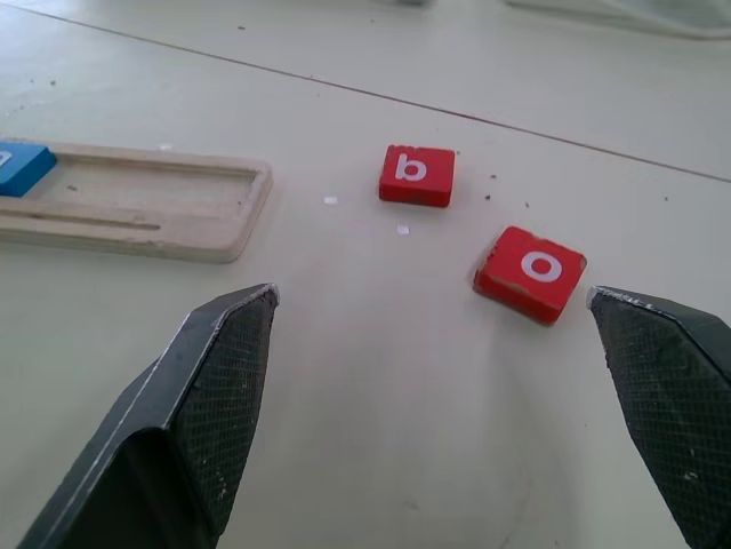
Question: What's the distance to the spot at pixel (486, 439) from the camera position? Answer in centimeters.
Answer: 11.7 cm

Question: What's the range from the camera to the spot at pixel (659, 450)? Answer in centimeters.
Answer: 7.6 cm

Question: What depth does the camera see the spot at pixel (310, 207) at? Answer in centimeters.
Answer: 17.8 cm

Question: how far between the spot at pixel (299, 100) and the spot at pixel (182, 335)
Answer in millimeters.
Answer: 188 mm

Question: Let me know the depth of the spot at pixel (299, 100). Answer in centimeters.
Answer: 23.1 cm

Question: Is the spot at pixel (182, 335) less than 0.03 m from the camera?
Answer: No

